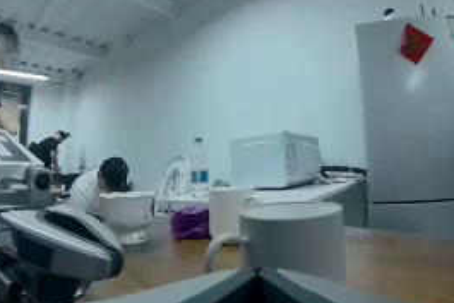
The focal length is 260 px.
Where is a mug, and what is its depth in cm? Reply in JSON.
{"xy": [227, 201], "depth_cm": 42.3}
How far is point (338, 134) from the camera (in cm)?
172.5
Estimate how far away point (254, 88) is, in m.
2.116
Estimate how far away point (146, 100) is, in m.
2.933
